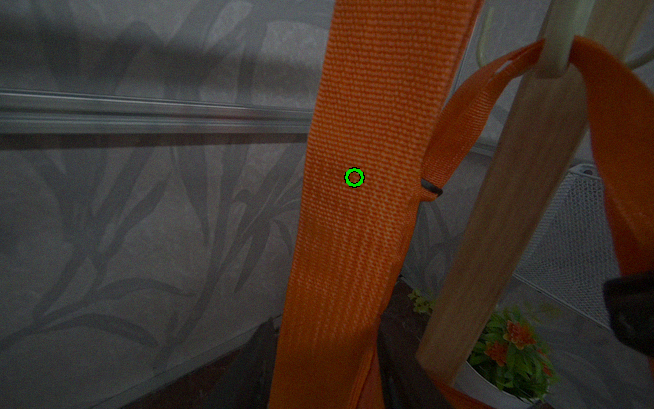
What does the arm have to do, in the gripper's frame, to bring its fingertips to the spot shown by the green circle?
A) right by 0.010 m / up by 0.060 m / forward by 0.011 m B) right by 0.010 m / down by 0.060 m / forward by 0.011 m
A
